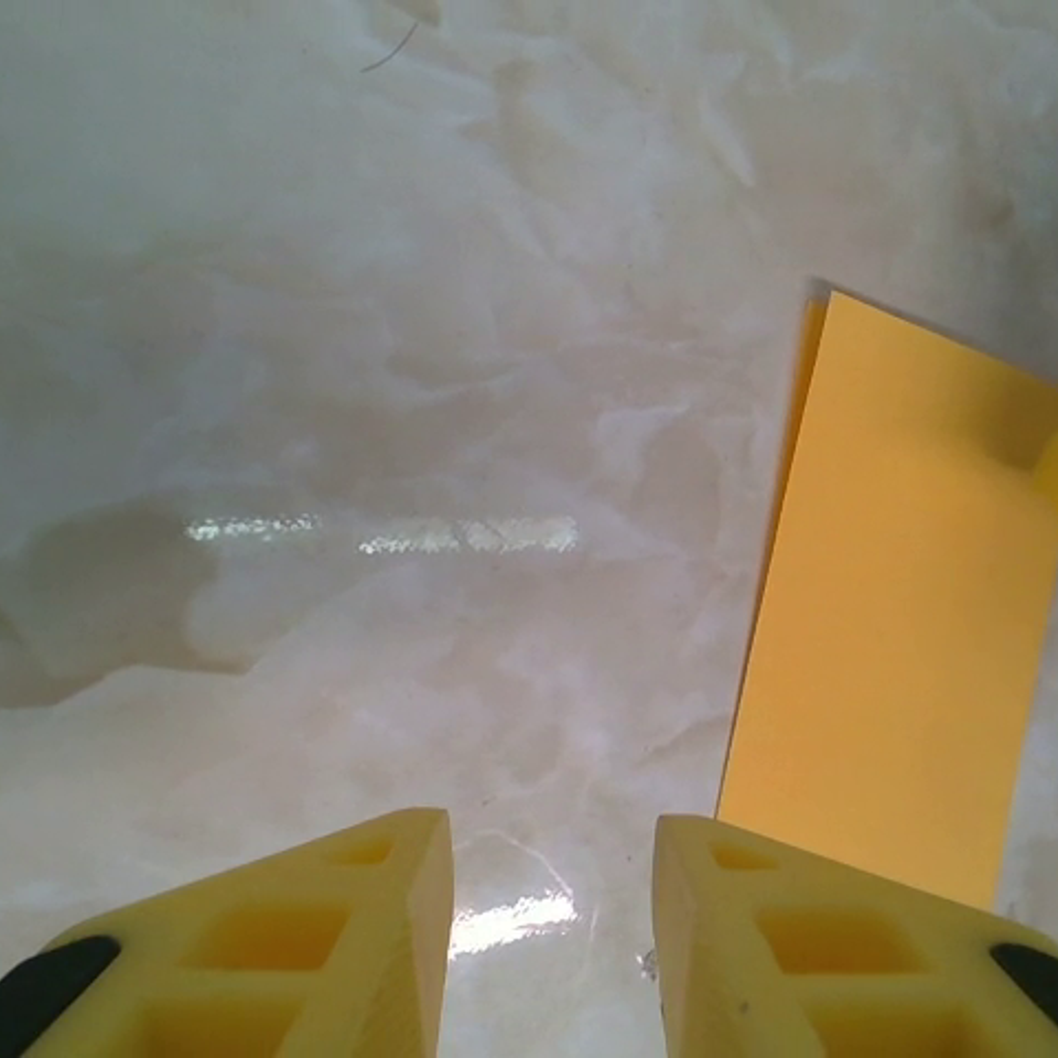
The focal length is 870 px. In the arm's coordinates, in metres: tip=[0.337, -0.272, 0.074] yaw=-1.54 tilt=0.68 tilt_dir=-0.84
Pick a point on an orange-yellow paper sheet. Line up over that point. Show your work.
Orange-yellow paper sheet: pixel (918, 541)
Going straight down, the gripper lands at: (366, 727)
Gap right in the picture ~ 0.134 m
Gap up in the picture ~ 0.029 m
Picture right, in the arm's axes = (cos(yaw), sin(yaw)) = (cos(-1.54), sin(-1.54)) = (0.031, -1.000)
Picture up, in the arm's axes = (-sin(yaw), cos(yaw)) = (1.000, 0.031)
Move = gap right * picture right + gap up * picture up = 0.134 * (0.031, -1.000) + 0.029 * (1.000, 0.031) = (0.033, -0.133) m
Target = tip + move = (0.337, -0.272) + (0.033, -0.133) = (0.370, -0.405) m
Length of the move = sqrt(0.033**2 + (-0.133)**2) = 0.137 m
Lined up already (within 0.02 m)? 0.137 >= 0.02, so no
